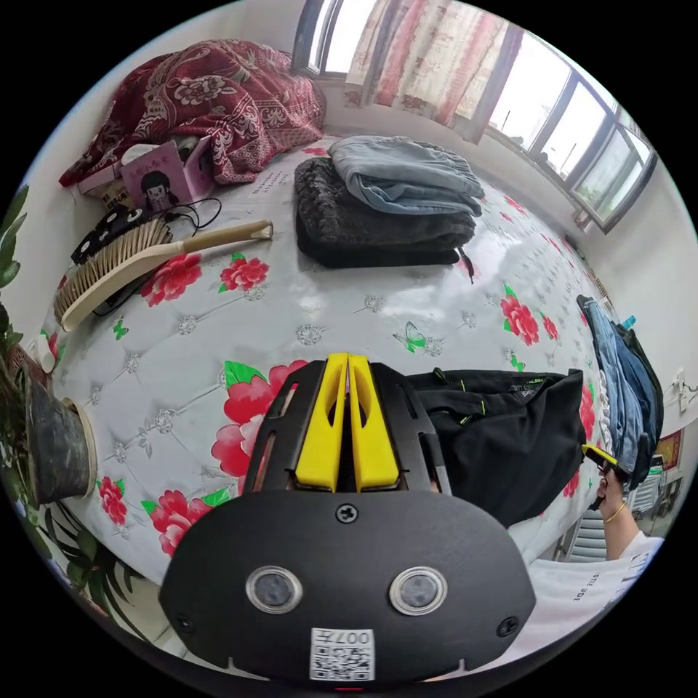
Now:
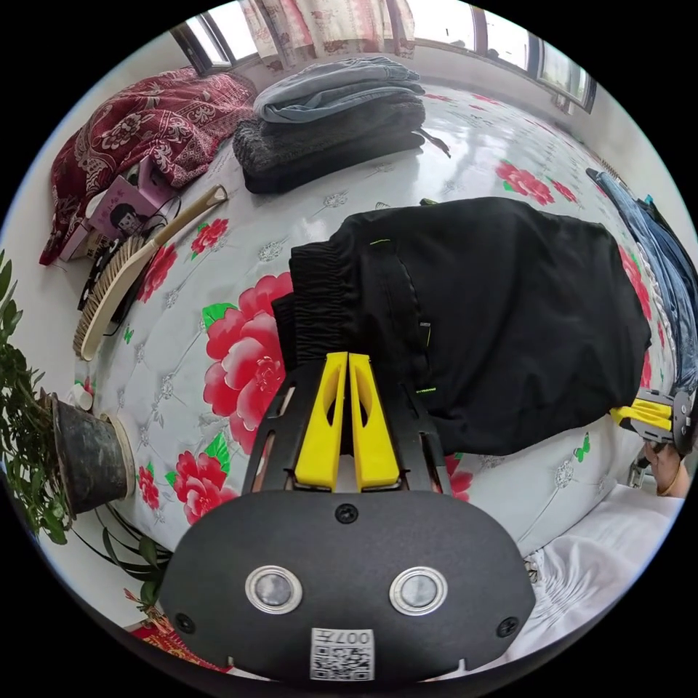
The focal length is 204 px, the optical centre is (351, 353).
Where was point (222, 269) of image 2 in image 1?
[254, 326]
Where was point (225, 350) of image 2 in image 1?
[246, 417]
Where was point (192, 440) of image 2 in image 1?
[187, 484]
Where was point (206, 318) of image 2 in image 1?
[228, 374]
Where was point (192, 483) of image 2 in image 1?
[177, 519]
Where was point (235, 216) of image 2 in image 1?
[276, 267]
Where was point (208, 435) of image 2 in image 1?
[209, 486]
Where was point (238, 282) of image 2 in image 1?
[271, 353]
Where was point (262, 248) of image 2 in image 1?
[301, 326]
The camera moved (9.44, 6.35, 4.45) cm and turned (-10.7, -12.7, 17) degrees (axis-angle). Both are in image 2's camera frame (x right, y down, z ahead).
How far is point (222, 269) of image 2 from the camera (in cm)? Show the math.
Same point in image 1: (254, 326)
Lens distortion: too large to triangulate
Estimated depth ≈ 24.3 cm
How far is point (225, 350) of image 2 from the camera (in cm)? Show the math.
Same point in image 1: (246, 417)
Lens distortion: too large to triangulate
Estimated depth ≈ 21.4 cm
